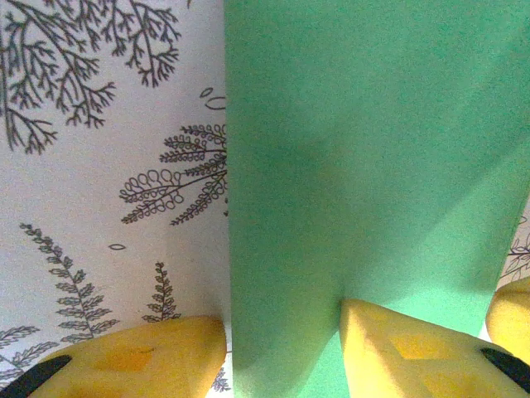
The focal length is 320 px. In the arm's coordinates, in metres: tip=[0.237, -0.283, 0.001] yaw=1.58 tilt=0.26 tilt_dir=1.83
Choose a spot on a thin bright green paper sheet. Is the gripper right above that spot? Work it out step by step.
Thin bright green paper sheet: pixel (378, 115)
Spot straight below the gripper: (274, 317)
Offset right in the image ≈ 0.025 m
Offset up in the image ≈ 0.057 m
Image right, in the arm's axes = (cos(yaw), sin(yaw)) = (cos(1.58), sin(1.58)) = (-0.009, 1.000)
Image up, in the arm's axes = (-sin(yaw), cos(yaw)) = (-1.000, -0.009)
Move = offset right × image right + offset up × image up = 0.025 × (-0.009, 1.000) + 0.057 × (-1.000, -0.009) = (-0.057, 0.024) m
Target = tip + move = (0.237, -0.283) + (-0.057, 0.024) = (0.180, -0.259) m
Distance to move = √((-0.057)² + 0.024²) = 0.062 m
Lined up (within 0.02 m)? 0.062 ≥ 0.02, so no
